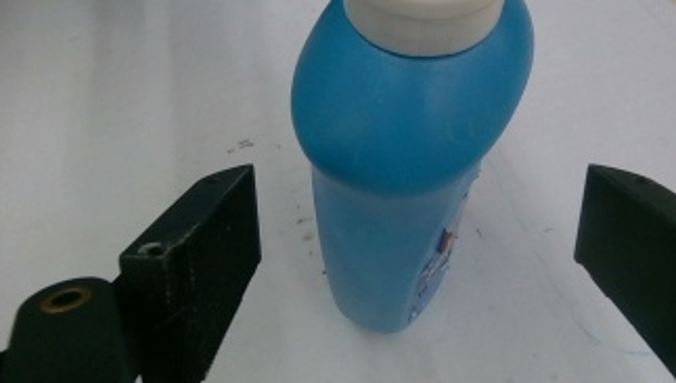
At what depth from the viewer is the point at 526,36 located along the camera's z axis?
0.096m

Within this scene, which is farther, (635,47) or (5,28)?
(5,28)

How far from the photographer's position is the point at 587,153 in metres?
0.268

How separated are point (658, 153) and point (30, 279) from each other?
1.205 feet

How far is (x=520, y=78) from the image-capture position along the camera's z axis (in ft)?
0.313

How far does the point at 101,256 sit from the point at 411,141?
227 mm

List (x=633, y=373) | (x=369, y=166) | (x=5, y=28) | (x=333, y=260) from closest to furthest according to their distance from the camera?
(x=369, y=166) → (x=333, y=260) → (x=633, y=373) → (x=5, y=28)

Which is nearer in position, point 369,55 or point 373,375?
point 369,55

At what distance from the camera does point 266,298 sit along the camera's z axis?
24.2 cm

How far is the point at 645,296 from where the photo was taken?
0.079 m

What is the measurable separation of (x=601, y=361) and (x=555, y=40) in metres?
0.217

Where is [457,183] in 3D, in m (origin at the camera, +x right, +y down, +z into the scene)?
(0.027, -0.002, 0.101)

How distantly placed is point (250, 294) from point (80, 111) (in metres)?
0.173

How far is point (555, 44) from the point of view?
0.310 m

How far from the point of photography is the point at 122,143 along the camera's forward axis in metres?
0.294

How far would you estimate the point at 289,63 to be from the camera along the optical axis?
316 mm

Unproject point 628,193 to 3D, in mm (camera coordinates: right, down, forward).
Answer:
(55, 0, 82)

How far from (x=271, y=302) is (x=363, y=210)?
14.7 cm

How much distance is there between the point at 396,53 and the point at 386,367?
0.178m

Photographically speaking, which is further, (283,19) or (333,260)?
(283,19)

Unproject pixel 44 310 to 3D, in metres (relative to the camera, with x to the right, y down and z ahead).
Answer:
(-0.039, 0.016, 0.066)

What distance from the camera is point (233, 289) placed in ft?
0.295

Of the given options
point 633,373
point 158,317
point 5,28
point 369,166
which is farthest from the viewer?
point 5,28
